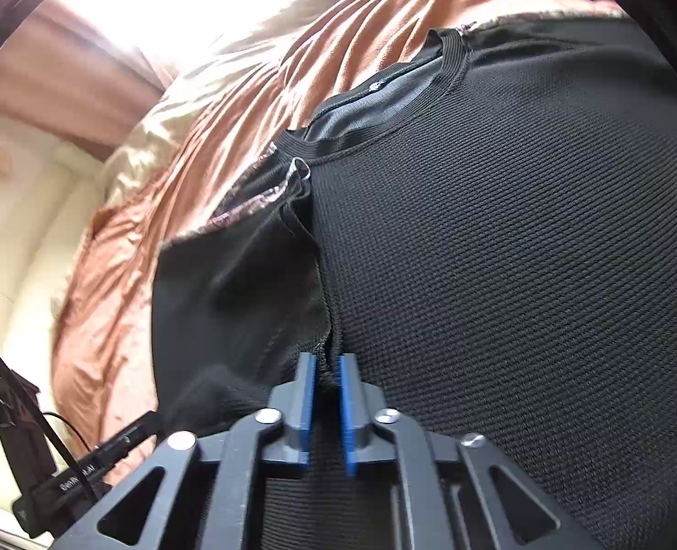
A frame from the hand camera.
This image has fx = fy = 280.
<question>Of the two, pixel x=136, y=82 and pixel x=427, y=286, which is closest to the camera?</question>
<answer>pixel x=427, y=286</answer>
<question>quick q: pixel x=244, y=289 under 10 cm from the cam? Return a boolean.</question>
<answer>false</answer>
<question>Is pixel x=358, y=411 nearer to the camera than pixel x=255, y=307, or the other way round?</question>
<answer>pixel x=358, y=411</answer>
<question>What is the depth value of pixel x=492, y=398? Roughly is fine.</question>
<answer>9 cm</answer>
